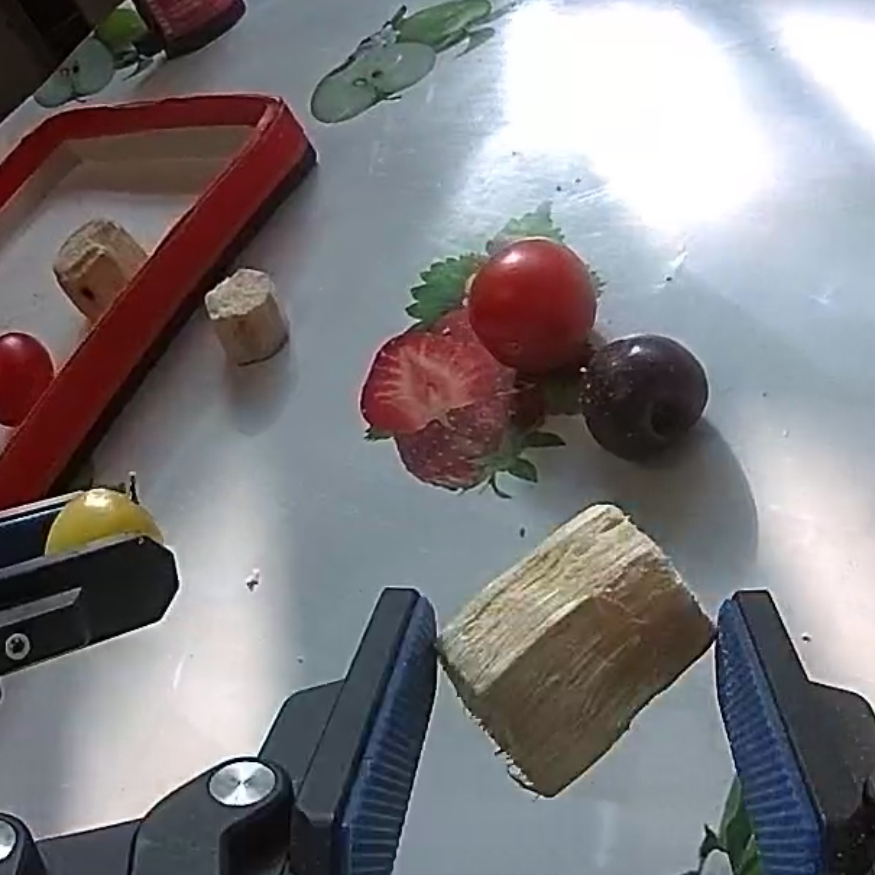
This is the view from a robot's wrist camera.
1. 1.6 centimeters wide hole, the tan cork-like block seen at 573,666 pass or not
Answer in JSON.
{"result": false}
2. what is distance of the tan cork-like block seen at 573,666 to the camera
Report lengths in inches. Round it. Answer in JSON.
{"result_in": 5}
